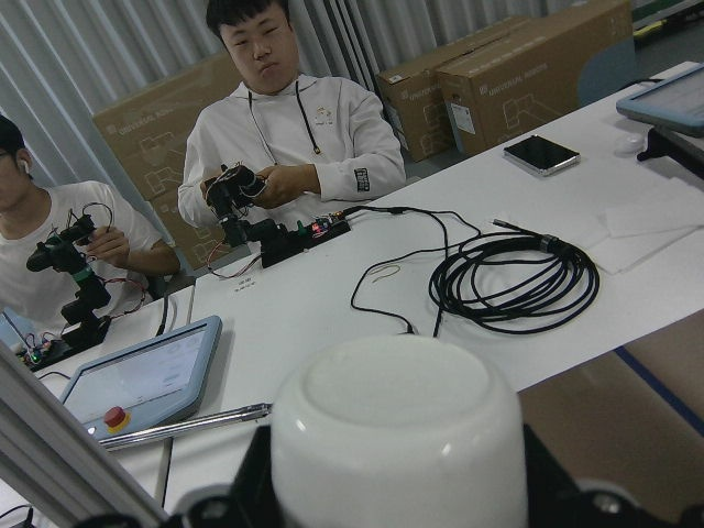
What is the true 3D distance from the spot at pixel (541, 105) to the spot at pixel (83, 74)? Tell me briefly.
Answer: Close to 245 centimeters.
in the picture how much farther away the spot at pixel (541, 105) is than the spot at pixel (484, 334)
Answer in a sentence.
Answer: The spot at pixel (541, 105) sits 189 centimeters further back.
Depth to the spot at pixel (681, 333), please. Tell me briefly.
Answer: 48 centimeters or so.
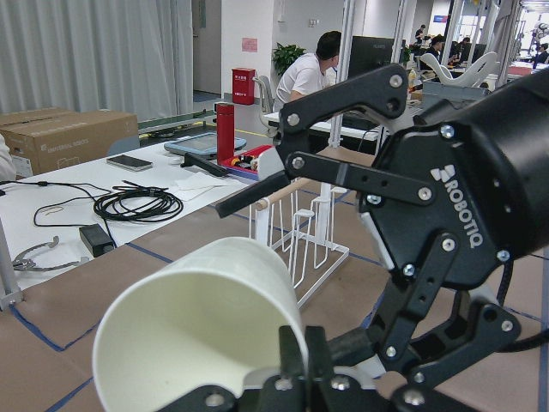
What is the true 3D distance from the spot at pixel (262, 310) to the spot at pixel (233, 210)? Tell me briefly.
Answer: Close to 6 centimeters.
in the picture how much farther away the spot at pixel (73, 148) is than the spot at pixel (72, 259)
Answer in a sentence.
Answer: The spot at pixel (73, 148) sits 197 centimeters further back.
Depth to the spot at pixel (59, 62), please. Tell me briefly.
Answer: 342 centimeters or so.
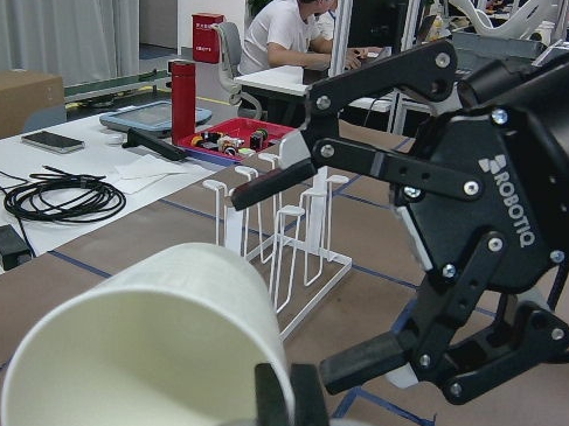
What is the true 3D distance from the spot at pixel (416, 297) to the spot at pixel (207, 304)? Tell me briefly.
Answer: Close to 14 centimeters.
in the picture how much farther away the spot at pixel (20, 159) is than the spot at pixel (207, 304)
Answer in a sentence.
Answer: The spot at pixel (20, 159) sits 113 centimeters further back.
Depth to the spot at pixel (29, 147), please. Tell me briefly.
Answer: 135 centimeters or so.
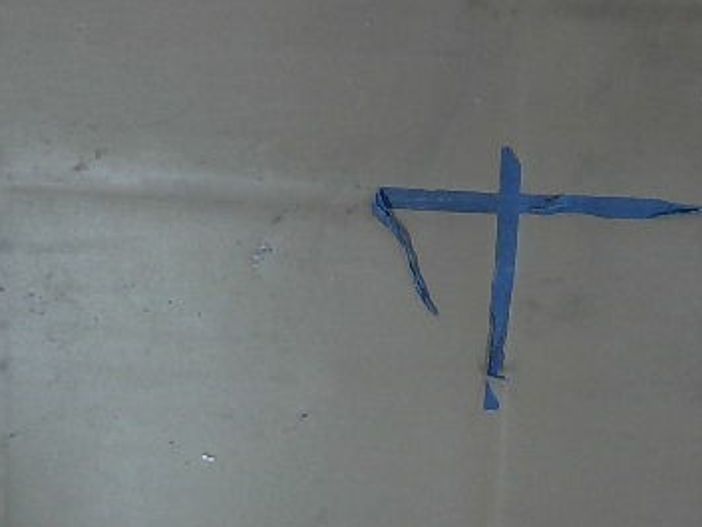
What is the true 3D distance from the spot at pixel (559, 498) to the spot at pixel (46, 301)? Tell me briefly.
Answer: Close to 27 centimeters.
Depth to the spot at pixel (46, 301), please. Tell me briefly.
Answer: 46 centimeters or so.
